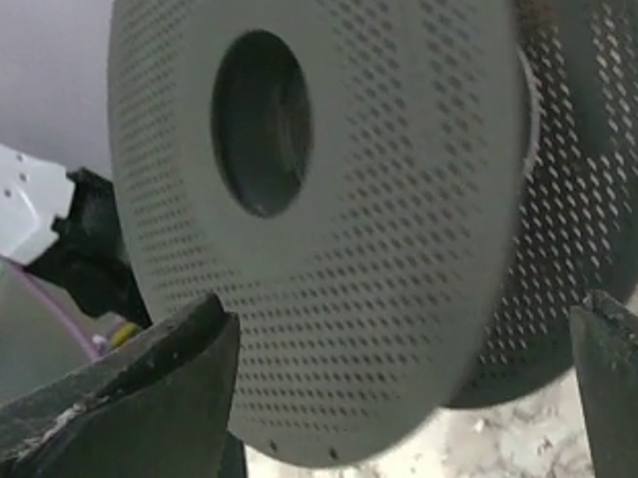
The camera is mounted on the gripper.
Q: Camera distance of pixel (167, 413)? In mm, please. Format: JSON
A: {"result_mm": 118}
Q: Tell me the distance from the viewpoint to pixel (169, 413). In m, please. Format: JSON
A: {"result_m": 0.119}
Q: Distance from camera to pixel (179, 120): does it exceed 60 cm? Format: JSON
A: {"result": false}
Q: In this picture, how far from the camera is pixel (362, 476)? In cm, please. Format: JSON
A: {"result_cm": 50.7}
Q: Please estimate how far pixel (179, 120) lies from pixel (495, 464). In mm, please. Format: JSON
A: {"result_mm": 280}
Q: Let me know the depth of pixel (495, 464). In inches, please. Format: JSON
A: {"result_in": 17.6}
